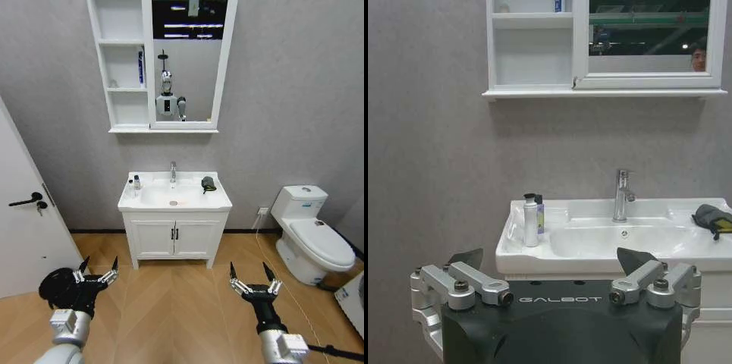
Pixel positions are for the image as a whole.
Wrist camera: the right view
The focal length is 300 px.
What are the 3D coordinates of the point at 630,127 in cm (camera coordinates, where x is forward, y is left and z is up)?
(112.0, -29.5, 20.0)

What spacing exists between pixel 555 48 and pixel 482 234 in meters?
0.746

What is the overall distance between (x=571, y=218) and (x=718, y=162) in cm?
59.8

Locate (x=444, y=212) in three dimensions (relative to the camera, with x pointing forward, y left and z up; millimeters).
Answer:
(1138, 409, -120)

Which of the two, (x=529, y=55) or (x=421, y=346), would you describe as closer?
(x=529, y=55)

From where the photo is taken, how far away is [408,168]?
1.109 m

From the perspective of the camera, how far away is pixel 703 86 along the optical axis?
1.001 meters

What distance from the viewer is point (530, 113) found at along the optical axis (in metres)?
1.097

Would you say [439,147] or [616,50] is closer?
[616,50]

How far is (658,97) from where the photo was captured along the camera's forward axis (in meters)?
1.109

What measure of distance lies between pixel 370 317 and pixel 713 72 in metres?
1.590

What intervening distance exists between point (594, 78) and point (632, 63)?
0.485 ft

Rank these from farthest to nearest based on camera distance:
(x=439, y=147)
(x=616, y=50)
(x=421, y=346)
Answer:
(x=421, y=346) → (x=439, y=147) → (x=616, y=50)

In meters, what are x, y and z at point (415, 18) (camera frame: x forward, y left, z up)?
(1.035, 0.478, 0.581)

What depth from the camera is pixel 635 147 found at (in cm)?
113.1

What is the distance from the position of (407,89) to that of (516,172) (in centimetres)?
50.2

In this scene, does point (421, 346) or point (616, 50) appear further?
point (421, 346)

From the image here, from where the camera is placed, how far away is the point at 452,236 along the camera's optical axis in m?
1.153

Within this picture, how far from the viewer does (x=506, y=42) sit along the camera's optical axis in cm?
105.3

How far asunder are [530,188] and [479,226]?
252mm

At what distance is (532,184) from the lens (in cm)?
113.5

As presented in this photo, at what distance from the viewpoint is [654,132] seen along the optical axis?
1.127 metres

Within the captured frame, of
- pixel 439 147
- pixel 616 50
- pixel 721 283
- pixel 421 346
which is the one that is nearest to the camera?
pixel 721 283
